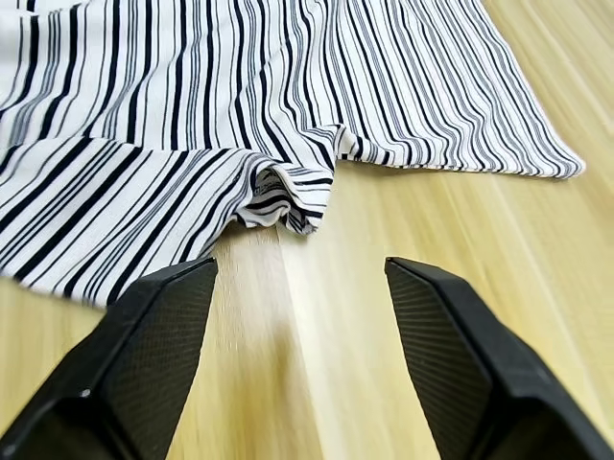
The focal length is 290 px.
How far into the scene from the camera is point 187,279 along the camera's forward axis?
0.079 m

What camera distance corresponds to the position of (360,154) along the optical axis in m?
0.177

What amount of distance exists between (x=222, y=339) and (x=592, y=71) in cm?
50.8

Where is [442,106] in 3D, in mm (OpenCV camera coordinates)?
(109, -111, 234)

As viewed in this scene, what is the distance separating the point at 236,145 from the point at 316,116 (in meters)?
0.062

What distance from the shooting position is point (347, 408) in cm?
13.3

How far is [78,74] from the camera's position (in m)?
0.155

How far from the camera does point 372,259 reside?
6.52 inches

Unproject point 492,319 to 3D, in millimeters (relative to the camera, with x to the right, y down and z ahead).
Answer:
(37, 15, 59)

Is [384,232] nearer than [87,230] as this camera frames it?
No

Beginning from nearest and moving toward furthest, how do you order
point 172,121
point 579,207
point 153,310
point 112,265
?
point 153,310, point 112,265, point 172,121, point 579,207

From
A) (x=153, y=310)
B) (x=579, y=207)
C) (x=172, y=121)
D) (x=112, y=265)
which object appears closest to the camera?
(x=153, y=310)

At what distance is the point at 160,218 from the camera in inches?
5.29

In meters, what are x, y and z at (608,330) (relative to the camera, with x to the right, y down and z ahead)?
(0.204, 0.058, 0.194)

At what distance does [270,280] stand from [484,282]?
13.3cm

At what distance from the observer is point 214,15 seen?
20.2 cm

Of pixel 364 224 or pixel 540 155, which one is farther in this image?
pixel 540 155

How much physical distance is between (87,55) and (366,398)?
0.765ft

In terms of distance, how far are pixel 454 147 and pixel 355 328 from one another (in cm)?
15.6

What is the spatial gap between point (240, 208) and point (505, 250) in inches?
6.96

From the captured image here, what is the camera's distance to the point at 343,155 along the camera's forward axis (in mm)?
185

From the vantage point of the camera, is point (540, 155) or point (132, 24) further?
point (540, 155)

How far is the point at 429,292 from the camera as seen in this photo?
6.9 cm
